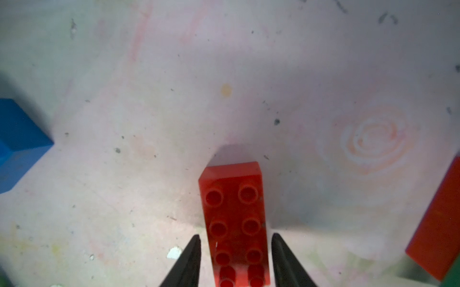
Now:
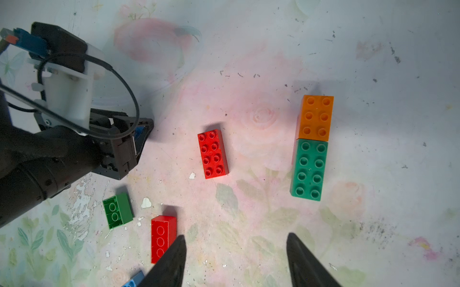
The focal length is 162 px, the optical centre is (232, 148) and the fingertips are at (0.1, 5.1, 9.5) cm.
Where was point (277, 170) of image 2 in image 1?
[372, 259]
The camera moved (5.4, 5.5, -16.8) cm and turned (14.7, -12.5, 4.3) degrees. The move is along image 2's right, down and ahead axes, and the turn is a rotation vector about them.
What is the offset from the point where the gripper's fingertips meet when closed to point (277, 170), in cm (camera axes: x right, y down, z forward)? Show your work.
Match in image 1: (372, 259)
Lens distortion: small
Corrected for the turn = (372, 259) rotated by (-14.7, 12.5, -4.3) degrees = (533, 373)
Parallax in x = 533 − 277 = 256 px
Pixels from centre = 533 − 232 = 301 px
Depth = (focal length × move right − pixels from centre × move ahead) / parallax = (162 × 5.4 − 301 × (-16.8)) / 256 = (874.8 − (-5056.8)) / 256 = 5931.6 / 256 = 23.2 cm
Right of the camera ≈ 6.5 cm
Down from the camera ≈ 2.9 cm
Offset = (right, down, depth) − fingertips = (6.5, 2.9, 23.2) − (0.1, 5.1, 9.5) = (6.4, -2.2, 13.7) cm
Between the fingers? no
